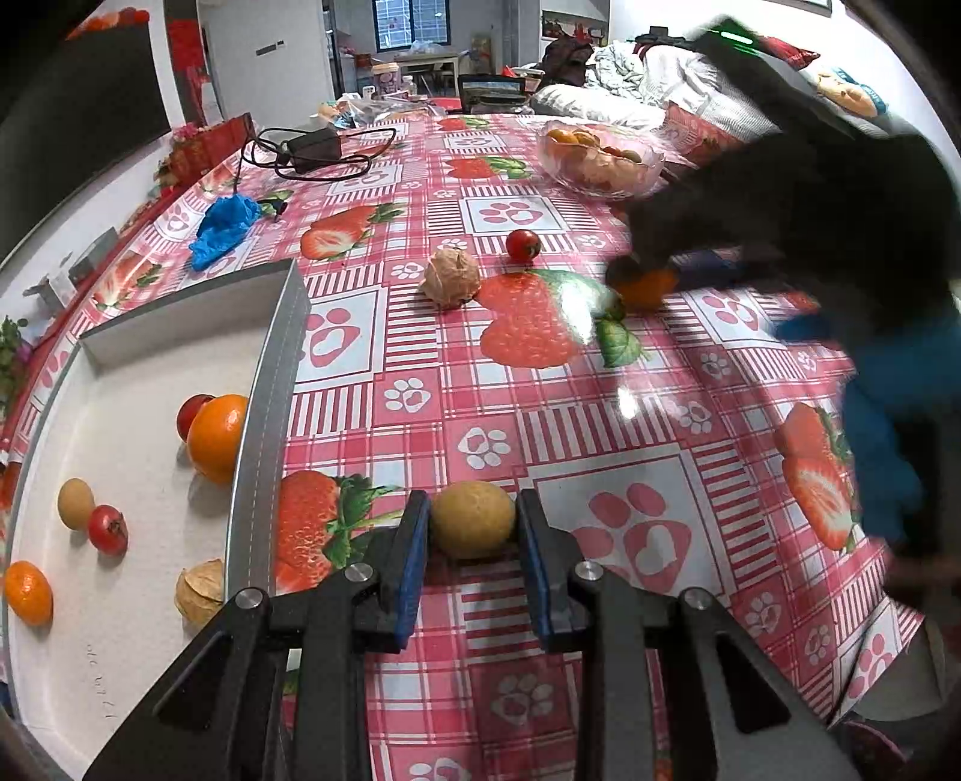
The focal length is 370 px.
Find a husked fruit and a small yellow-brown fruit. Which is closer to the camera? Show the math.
Husked fruit: pixel (452, 278), depth ≈ 17.7 cm
Small yellow-brown fruit: pixel (473, 520), depth ≈ 10.3 cm
Compare the depths: 10.3 < 17.7
Answer: small yellow-brown fruit
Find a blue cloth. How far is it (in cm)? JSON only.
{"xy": [224, 221], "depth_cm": 26.4}
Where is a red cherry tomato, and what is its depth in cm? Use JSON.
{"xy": [523, 245], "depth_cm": 19.7}
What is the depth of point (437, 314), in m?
0.18
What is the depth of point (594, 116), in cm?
130.5
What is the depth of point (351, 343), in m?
0.18
